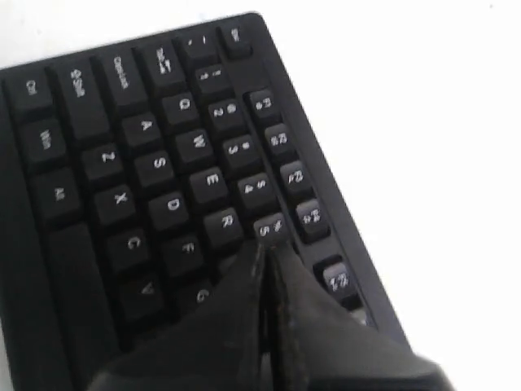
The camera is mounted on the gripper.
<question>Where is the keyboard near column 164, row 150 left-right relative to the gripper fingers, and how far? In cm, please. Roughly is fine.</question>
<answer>Left: 4 cm</answer>
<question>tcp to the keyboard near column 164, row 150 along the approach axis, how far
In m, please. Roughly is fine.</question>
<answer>Around 0.07 m</answer>
